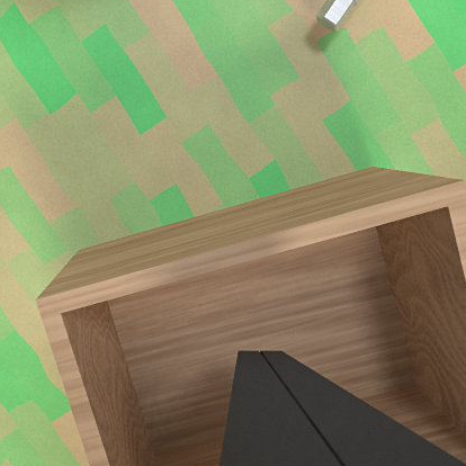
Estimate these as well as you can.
How much left-right adjustment before the fingers are lined up with the bin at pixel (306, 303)? (in centimeters) Return JSON. Count left as positive. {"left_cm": -2.5}
How far is pixel (28, 36) from where the fingertips are? (in centimeters) Return JSON. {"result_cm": 13.3}
In the wrist-mounted camera's frame, is an up or a down shift needed to point at pixel (141, 220)? Return JSON. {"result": "up"}
Ignoring left-right and up-down, how far ahead of the fingers along the gripper's axis is pixel (141, 220)? (in centimeters) Return JSON. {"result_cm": 4.9}
